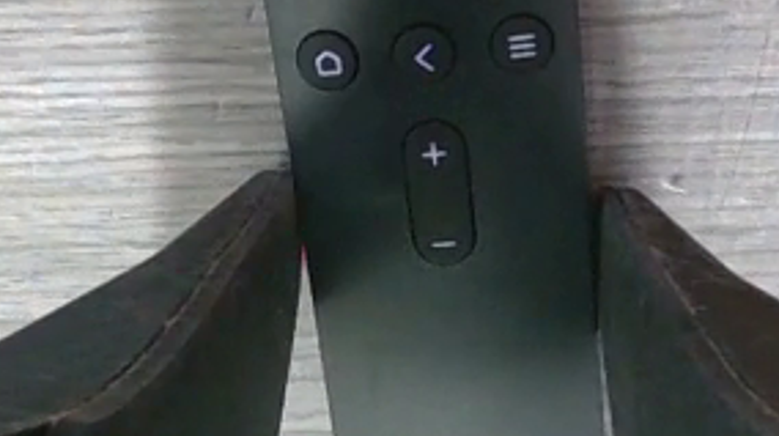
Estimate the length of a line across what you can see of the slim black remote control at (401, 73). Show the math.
True size ≈ 3.7 cm
Endpoints: (280, 82), (580, 61)
Size in pixels = √((580 - 280)² + (82 - 61)²) = 301 px
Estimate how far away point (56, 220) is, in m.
0.153
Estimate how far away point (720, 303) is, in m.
0.099
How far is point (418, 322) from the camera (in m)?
0.143
